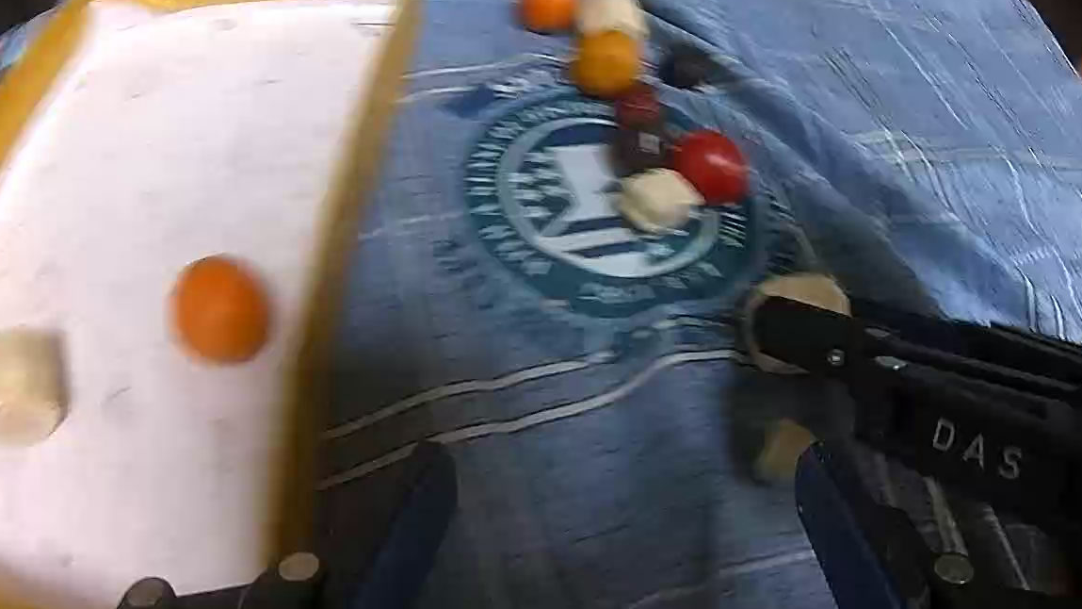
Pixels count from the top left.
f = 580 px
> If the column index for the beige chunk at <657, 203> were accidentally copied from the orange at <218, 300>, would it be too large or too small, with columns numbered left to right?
Too small.
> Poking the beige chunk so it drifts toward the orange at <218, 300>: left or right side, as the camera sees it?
Right.
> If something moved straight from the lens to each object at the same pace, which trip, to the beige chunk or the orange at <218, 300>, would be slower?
The beige chunk.
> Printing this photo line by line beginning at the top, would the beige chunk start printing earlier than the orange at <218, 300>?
Yes.
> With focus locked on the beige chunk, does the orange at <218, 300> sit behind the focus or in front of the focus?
In front of the focus.
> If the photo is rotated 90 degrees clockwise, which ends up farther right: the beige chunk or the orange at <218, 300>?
The beige chunk.
